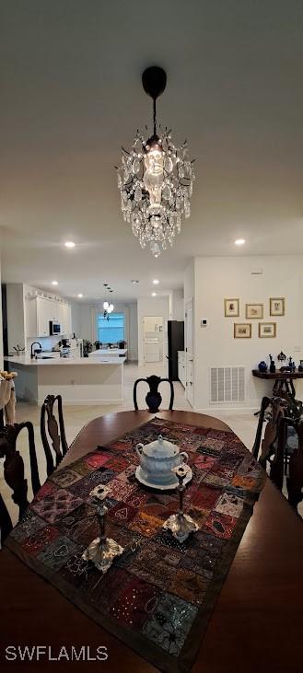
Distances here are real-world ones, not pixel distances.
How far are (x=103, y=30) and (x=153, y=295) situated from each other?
8.75 m

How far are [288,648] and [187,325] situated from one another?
5.08 meters

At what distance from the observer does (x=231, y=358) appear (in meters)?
4.77

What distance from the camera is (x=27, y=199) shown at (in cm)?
261

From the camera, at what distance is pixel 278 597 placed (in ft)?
2.50

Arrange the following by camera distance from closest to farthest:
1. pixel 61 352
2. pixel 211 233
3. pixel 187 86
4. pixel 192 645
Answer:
pixel 192 645, pixel 187 86, pixel 211 233, pixel 61 352

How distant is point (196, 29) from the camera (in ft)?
3.75

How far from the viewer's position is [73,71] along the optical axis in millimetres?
1336

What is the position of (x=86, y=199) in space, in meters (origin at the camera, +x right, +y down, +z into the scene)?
(-0.59, -1.23, 2.61)

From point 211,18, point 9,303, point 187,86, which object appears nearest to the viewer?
point 211,18

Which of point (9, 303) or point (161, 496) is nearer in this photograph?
point (161, 496)

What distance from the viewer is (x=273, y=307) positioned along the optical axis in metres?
4.75

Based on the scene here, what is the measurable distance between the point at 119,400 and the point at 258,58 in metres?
5.04

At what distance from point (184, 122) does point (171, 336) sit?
5607 mm

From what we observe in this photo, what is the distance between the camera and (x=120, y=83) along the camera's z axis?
1398mm

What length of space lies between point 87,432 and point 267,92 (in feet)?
7.38

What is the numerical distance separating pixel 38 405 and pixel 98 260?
2916 millimetres

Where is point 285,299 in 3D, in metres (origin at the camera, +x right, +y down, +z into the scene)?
(2.18, -0.60, 4.73)

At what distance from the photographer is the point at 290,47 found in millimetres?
1234

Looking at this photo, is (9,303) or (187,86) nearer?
(187,86)

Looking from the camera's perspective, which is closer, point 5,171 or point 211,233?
point 5,171

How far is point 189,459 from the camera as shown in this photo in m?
1.57

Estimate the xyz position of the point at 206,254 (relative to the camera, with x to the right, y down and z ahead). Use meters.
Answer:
(0.87, -1.29, 4.57)
